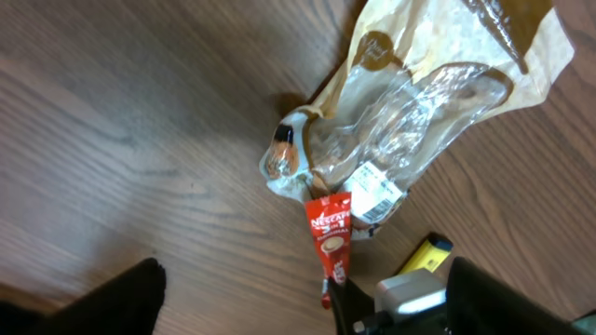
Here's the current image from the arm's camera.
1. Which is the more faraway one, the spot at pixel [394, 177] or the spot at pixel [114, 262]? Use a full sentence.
Of the spot at pixel [394, 177] and the spot at pixel [114, 262], the more remote from the camera is the spot at pixel [114, 262].
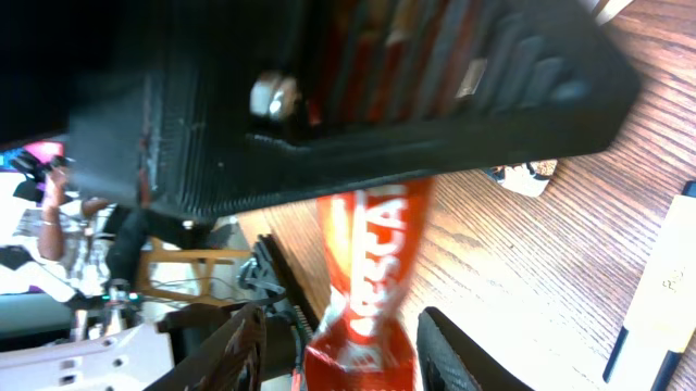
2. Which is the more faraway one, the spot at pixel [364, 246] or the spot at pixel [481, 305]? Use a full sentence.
Of the spot at pixel [364, 246] and the spot at pixel [481, 305], the more remote from the camera is the spot at pixel [481, 305].
